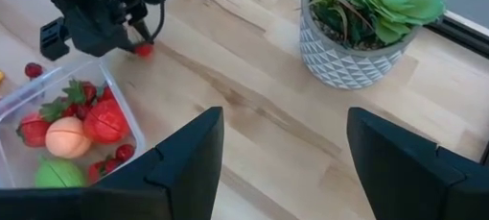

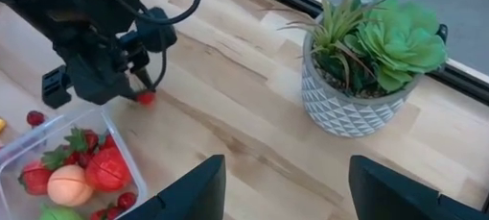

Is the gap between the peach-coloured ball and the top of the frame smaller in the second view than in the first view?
no
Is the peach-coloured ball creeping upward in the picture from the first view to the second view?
no
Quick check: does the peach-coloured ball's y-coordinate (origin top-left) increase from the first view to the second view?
yes
